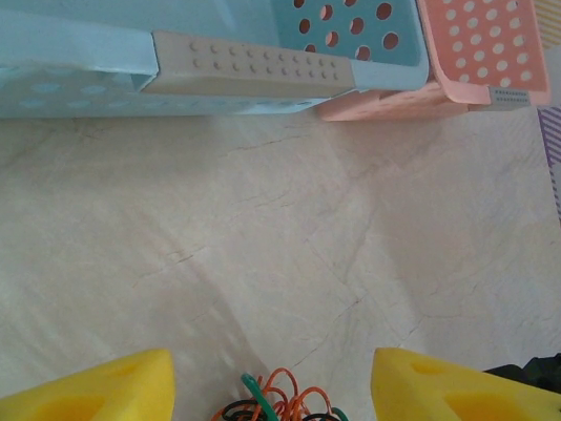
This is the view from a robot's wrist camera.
Looking through the camera, point <338, 166> is about 27.2 cm away.
Looking through the camera, point <489, 40> is about 35.8 cm away.
Looking through the camera, point <219, 119> is about 21.1 cm away.
Looking through the camera, point <503, 184> is about 46.5 cm away.
Looking through the camera, point <252, 207> is about 21.8 cm away.
Looking through the camera, point <513, 262> is about 45.2 cm away.
Taking depth into account, point <338, 166> and point <275, 81> are 15.5 cm apart.
The segment joining point <513, 262> and point <252, 207> has a length of 36.1 cm.
